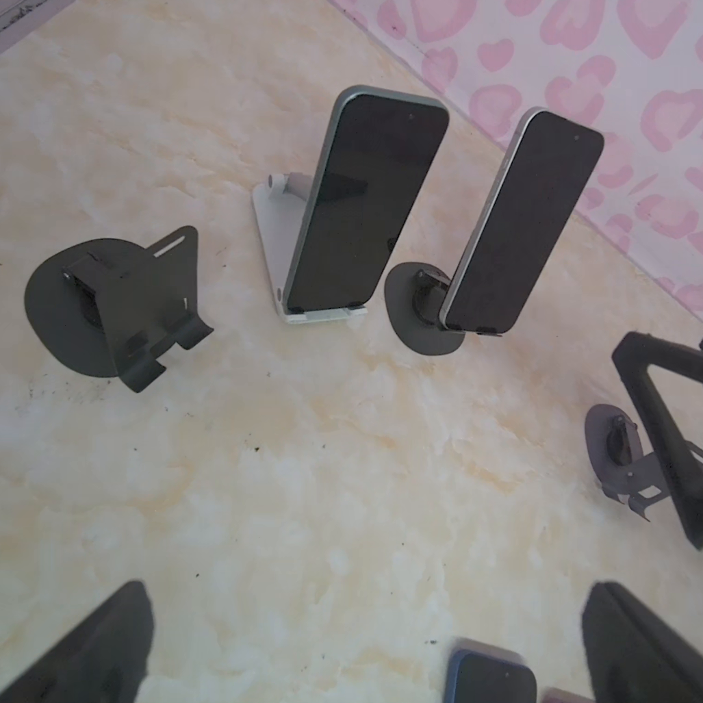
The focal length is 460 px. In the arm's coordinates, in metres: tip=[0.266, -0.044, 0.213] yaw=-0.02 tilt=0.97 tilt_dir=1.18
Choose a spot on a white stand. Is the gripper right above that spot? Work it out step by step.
White stand: pixel (273, 248)
Going straight down, the gripper lands at: (192, 582)
Gap right in the picture: about 0.027 m
Gap up in the picture: about 0.211 m
Picture right, in the arm's axes = (cos(yaw), sin(yaw)) = (cos(-0.02), sin(-0.02)) = (1.000, -0.020)
Picture up, in the arm's axes = (-sin(yaw), cos(yaw)) = (0.020, 1.000)
Move = gap right * picture right + gap up * picture up = 0.027 * (1.000, -0.020) + 0.211 * (0.020, 1.000) = (0.031, 0.210) m
Goal = tip + move = (0.266, -0.044) + (0.031, 0.210) = (0.297, 0.166) m
Length of the move = sqrt(0.031^2 + 0.210^2) = 0.212 m
Lined up (within 0.02 m)? 0.212 >= 0.02, so no
